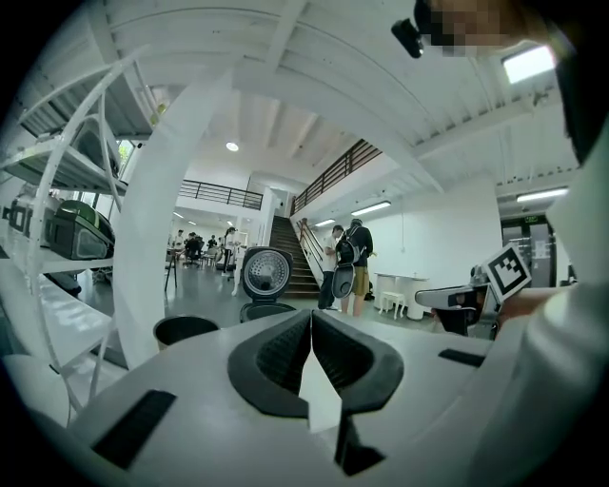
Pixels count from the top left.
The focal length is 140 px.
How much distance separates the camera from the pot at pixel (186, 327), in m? 0.42
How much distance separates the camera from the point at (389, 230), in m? 3.21
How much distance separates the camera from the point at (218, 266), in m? 4.16
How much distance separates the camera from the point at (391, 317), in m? 2.17
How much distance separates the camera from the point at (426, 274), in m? 2.26
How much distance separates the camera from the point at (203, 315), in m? 1.61
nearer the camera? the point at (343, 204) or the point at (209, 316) point at (209, 316)
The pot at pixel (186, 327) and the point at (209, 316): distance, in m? 1.66
